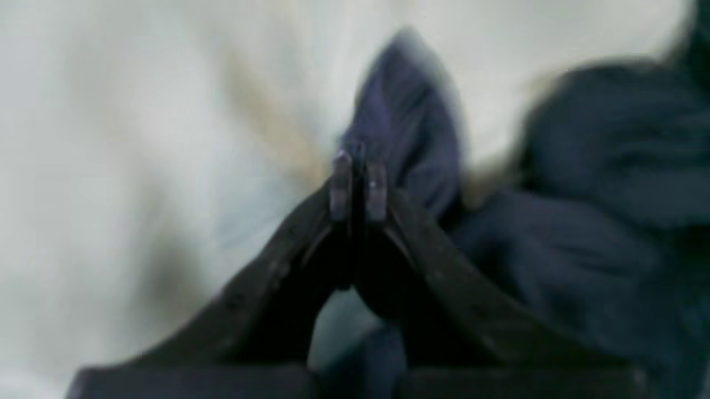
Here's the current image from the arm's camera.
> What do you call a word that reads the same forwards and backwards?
A word that reads the same both ways is called a palindrome.
> How long would a straight line from the spot at column 405, row 121 to the spot at pixel column 445, row 287 be, in millimeters? A rough figure will do. Answer in a sentence.
The 3D distance between the spot at column 405, row 121 and the spot at pixel column 445, row 287 comes to 84 mm.
> Tell me the distance from the viewpoint to the spot at column 405, row 121. (Unit: millimeters) A rough figure will do. Answer in a sentence.
Looking through the camera, the spot at column 405, row 121 is about 129 mm away.
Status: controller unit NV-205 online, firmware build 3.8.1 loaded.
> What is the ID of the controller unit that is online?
The controller unit that is online is NV-205.
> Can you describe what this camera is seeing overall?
A black gripper reaches up from the bottom with its tips close together at a piece of dark navy material that looks like cloth. More dark, crumpled material lies on the right, over a pale, blurry surface with faint tan and grey patches.
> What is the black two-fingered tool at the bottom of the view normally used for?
Gripping and picking things up
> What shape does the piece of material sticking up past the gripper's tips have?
It is roughly a pointed leaf shape, narrowing towards the top.
